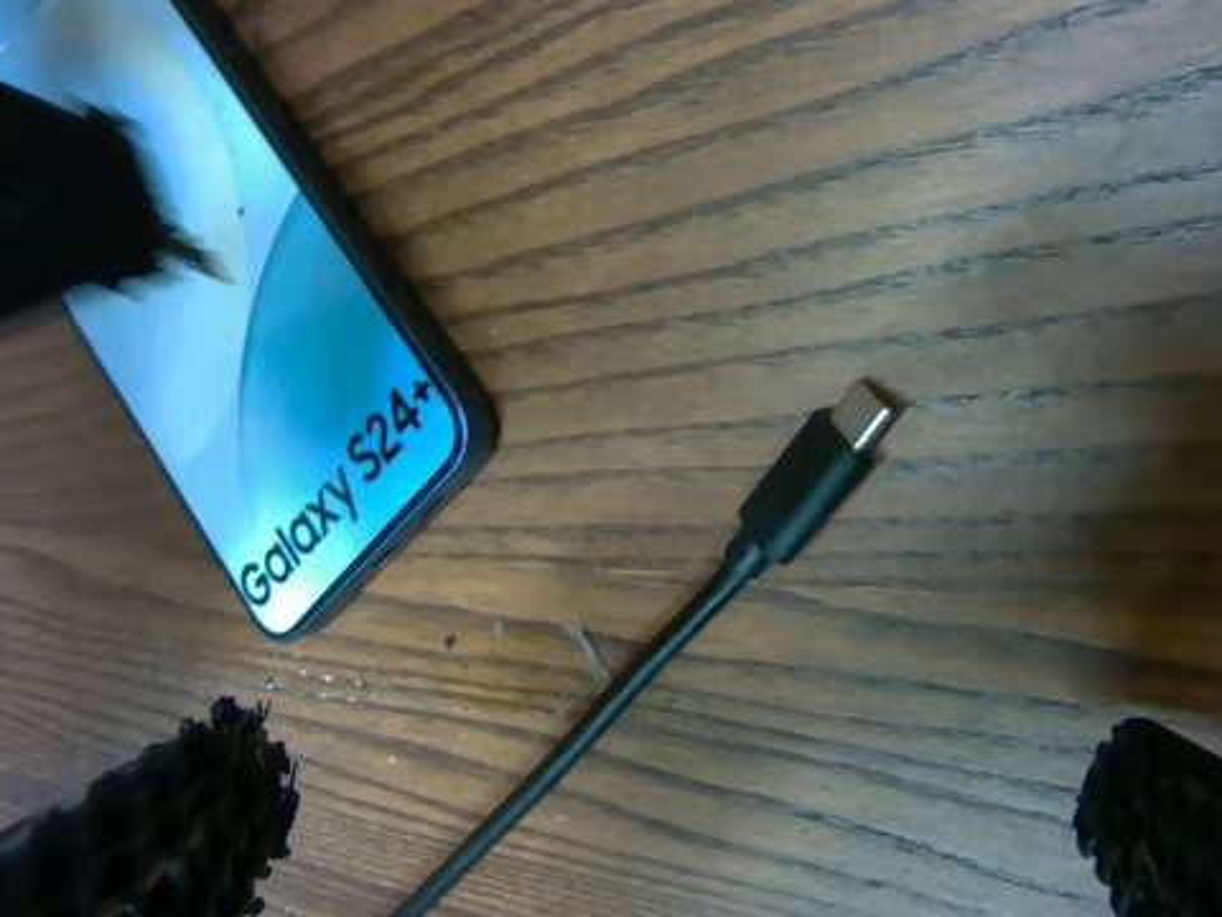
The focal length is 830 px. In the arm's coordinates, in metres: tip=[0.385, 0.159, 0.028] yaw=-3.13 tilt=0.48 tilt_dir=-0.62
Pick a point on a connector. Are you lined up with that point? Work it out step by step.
Connector: at (810, 480)
Going straight down, the gripper lands at: (794, 651)
Error right in the image ≈ 0.003 m
Error up in the image ≈ 0.028 m
Image right, in the arm's axes = (cos(yaw), sin(yaw)) = (cos(-3.13), sin(-3.13)) = (-1.000, -0.012)
Image up, in the arm's axes = (-sin(yaw), cos(yaw)) = (0.012, -1.000)
Move = error right × image right + error up × image up = 0.003 × (-1.000, -0.012) + 0.028 × (0.012, -1.000) = (-0.003, -0.028) m
Goal = tip + move = (0.385, 0.159) + (-0.003, -0.028) = (0.382, 0.131) m
Distance to move = √((-0.003)² + (-0.028)²) = 0.028 m
Lined up (within 0.02 m)? 0.028 ≥ 0.02, so no
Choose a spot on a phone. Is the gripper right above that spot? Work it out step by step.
Phone: at (296, 385)
Going straight down, the gripper lands at: (794, 651)
Error right in the image ≈ -0.095 m
Error up in the image ≈ 0.038 m
Image right, in the arm's axes = (cos(yaw), sin(yaw)) = (cos(-3.13), sin(-3.13)) = (-1.000, -0.012)
Image up, in the arm's axes = (-sin(yaw), cos(yaw)) = (0.012, -1.000)
Move = error right × image right + error up × image up = -0.095 × (-1.000, -0.012) + 0.038 × (0.012, -1.000) = (0.095, -0.037) m
Goal = tip + move = (0.385, 0.159) + (0.095, -0.037) = (0.480, 0.122) m
Distance to move = √(0.095² + (-0.037)²) = 0.102 m
Lined up (within 0.02 m)? 0.102 ≥ 0.02, so no
